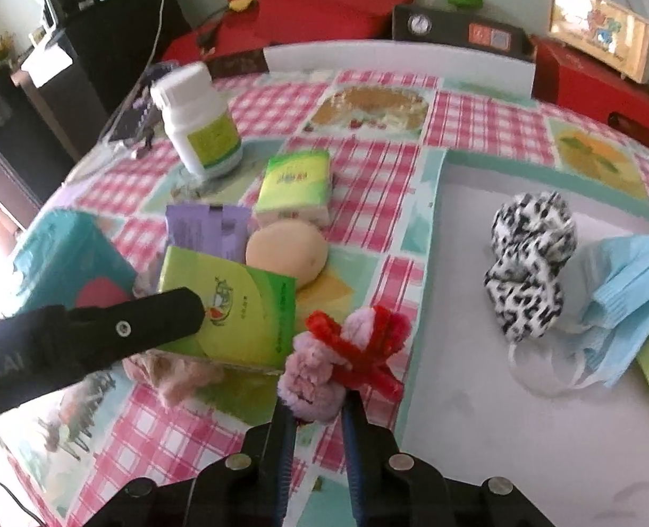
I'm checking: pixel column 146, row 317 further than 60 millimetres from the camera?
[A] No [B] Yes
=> B
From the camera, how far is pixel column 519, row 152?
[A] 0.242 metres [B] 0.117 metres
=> A
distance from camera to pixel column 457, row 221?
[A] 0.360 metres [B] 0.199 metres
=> B
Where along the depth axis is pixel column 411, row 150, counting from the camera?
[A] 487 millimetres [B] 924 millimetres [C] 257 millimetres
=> C
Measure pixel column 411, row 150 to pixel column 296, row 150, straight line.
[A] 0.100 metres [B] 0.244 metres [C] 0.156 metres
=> A
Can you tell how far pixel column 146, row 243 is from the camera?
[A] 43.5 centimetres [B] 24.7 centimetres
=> B
